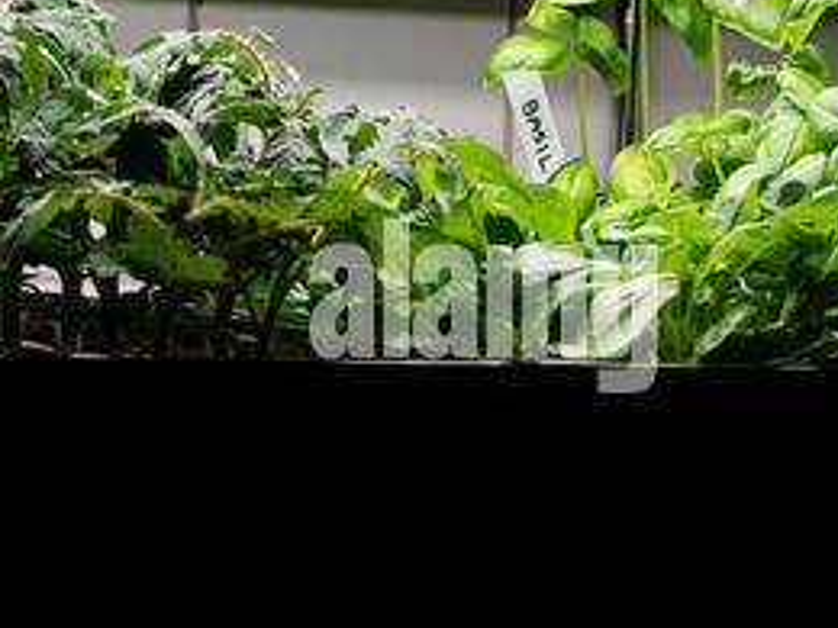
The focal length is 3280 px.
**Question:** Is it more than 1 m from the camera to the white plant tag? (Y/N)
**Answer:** Y

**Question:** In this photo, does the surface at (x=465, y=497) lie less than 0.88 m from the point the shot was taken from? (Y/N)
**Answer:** N

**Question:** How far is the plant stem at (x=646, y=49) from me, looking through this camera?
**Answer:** 1.86 m

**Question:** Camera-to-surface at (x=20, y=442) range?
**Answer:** 1.41 m

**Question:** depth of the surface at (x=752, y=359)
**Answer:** 1.54 m

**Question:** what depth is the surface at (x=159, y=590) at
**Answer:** 1.43 m

